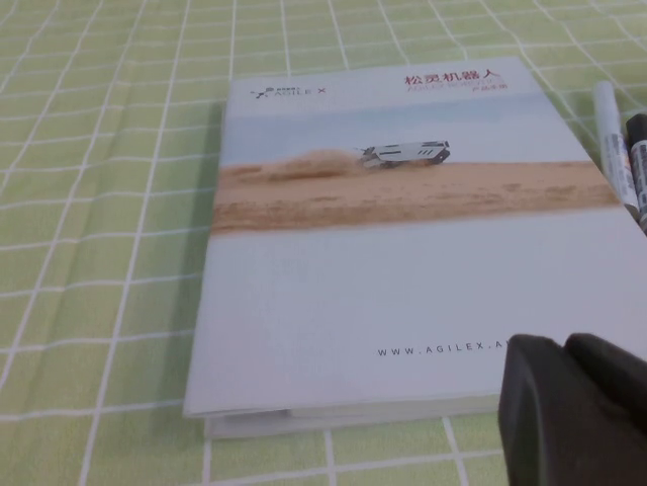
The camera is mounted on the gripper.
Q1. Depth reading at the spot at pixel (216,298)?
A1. ~28.0 cm

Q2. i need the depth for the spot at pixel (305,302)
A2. ~27.6 cm

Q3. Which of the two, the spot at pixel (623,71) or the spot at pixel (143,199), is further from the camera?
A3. the spot at pixel (623,71)

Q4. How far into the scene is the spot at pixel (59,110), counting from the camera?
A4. ~48.5 cm

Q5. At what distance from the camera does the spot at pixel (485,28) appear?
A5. ~54.9 cm

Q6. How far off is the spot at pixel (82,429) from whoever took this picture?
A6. ~26.2 cm

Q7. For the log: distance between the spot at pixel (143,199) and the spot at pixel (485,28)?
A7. ~34.9 cm

